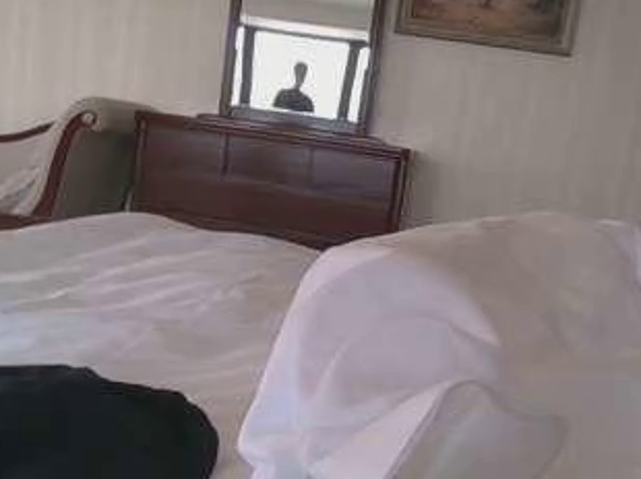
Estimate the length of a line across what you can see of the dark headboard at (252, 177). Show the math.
Real span ≈ 113.1 cm
Edge pixels: (137, 157), (402, 203)
Span in pixels = √((402 − 137)² + (203 − 157)²) = 269 px
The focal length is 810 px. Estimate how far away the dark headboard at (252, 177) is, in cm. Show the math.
Depth = focal length × real span / span in pixels = 810 × 113.1 / 269 = 340.6 cm
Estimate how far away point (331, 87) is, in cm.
371.1
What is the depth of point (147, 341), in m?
0.914
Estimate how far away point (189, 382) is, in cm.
82.6
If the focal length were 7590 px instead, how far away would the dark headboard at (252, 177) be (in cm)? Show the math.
Depth = focal length × real span / span in pixels = 7590 × 113.1 / 269 = 3191.2 cm
